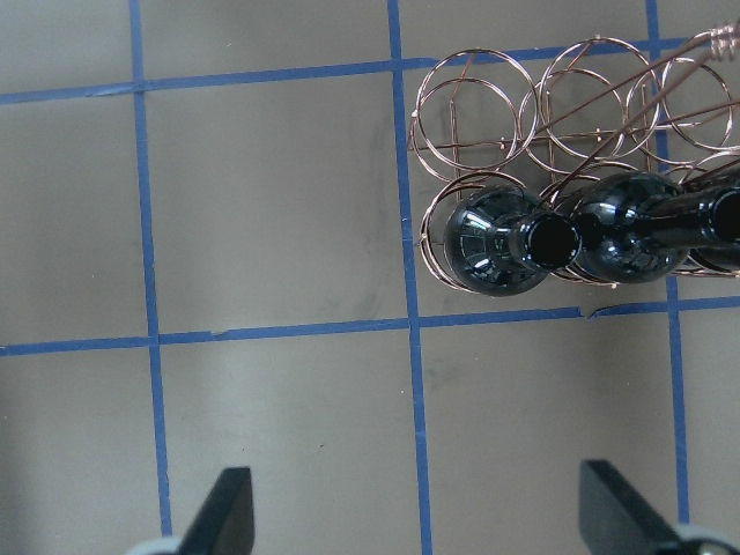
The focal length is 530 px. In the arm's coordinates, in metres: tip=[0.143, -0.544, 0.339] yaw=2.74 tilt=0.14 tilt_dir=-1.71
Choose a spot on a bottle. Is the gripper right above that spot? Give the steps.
Bottle: pixel (504, 243)
Going straight down, the gripper lands at: (401, 356)
Error right in the picture: about 0.055 m
Error up in the picture: about 0.081 m
Picture right, in the arm's axes = (cos(yaw), sin(yaw)) = (cos(2.74), sin(2.74)) = (-0.920, 0.391)
Picture up, in the arm's axes = (-sin(yaw), cos(yaw)) = (-0.391, -0.920)
Move = error right * picture right + error up * picture up = 0.055 * (-0.920, 0.391) + 0.081 * (-0.391, -0.920) = (-0.082, -0.053) m
Target = tip + move = (0.143, -0.544) + (-0.082, -0.053) = (0.061, -0.597) m
Length of the move = sqrt((-0.082)^2 + (-0.053)^2) = 0.098 m
Lined up (within 0.02 m)? 0.098 >= 0.02, so no
